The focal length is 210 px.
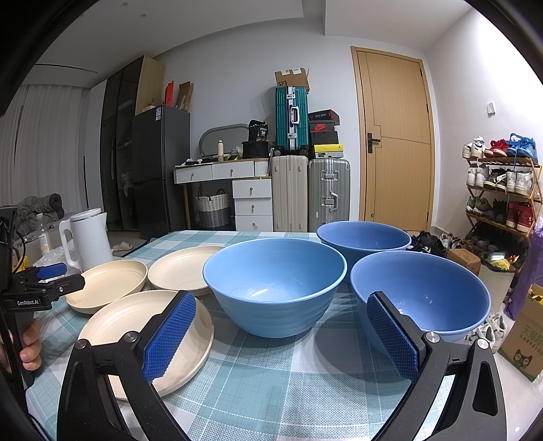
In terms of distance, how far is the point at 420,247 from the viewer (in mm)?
1614

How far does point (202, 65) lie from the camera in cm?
228.6

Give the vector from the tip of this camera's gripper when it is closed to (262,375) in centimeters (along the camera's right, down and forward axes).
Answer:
(-2.2, 12.0, 6.0)

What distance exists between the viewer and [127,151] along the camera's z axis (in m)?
2.300

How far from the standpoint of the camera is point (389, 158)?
2.358 m

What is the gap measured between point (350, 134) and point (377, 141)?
0.381 meters

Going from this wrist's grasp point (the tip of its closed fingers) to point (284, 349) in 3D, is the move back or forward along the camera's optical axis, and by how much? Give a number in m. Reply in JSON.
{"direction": "forward", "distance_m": 0.100}

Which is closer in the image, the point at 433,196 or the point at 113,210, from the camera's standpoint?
the point at 433,196

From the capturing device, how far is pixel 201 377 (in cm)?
18.2

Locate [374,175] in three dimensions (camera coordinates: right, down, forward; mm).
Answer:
(1203, -761, 2437)

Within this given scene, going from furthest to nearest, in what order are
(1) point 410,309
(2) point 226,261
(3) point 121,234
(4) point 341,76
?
1. (3) point 121,234
2. (4) point 341,76
3. (2) point 226,261
4. (1) point 410,309

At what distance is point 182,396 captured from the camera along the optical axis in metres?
0.151

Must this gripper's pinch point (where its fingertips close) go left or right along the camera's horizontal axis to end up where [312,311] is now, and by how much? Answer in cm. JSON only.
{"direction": "right", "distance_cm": 3.1}

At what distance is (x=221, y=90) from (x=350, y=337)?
3223mm

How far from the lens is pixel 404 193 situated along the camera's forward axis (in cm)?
244.1

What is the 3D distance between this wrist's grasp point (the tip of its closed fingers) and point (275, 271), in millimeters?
214

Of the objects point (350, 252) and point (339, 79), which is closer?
point (350, 252)

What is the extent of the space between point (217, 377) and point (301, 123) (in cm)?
204.6

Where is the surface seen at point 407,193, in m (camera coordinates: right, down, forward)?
(1.722, -0.556, 2.434)

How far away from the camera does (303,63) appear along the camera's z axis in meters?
2.150

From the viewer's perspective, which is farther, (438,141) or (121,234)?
(121,234)

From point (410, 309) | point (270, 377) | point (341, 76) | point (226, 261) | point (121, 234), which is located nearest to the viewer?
point (270, 377)

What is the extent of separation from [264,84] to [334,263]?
2.916 meters

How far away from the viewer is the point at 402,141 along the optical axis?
2.275 meters

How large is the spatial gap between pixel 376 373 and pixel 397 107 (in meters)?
3.142

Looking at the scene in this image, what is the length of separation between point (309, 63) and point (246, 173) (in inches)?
75.35

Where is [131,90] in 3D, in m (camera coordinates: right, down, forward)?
(-2.344, -2.238, 2.006)
